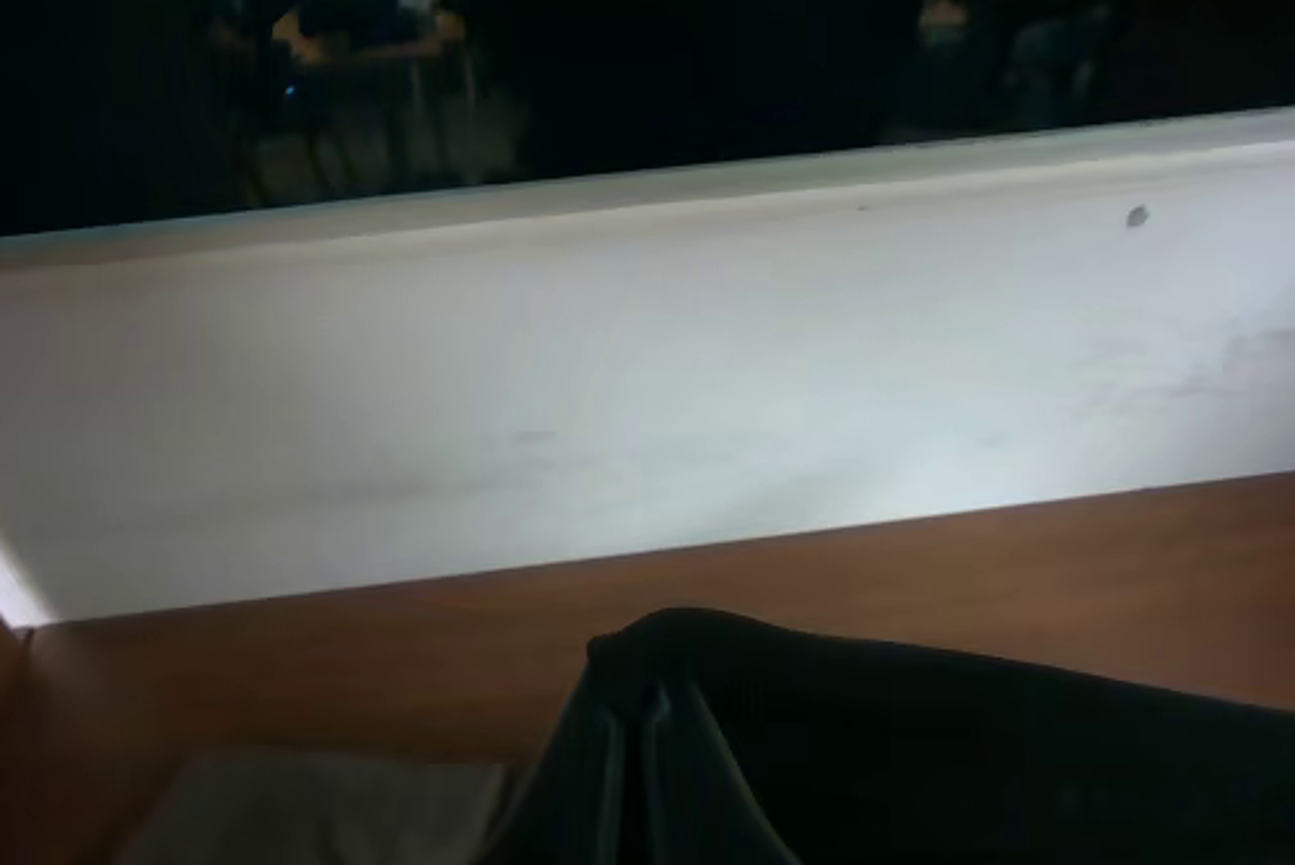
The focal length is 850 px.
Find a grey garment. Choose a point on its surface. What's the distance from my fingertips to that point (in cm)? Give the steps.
Where the fingertips would meet: pixel (634, 700), depth ~ 9.5 cm
Grey garment: pixel (263, 806), depth ~ 62.4 cm
Ahead = object depth - fingertip depth = 62.4 - 9.5 = 52.9 cm
Right of the fingertips ~ -28.3 cm
Down from the fingertips ~ 26.8 cm
Total distance = sqrt(ahead**2 + right**2 + down**2) = sqrt(52.9**2 + (-28.3)**2 + 26.8**2) = 65.7 cm
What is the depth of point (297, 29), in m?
0.610
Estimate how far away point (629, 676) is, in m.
0.085
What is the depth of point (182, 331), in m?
0.650
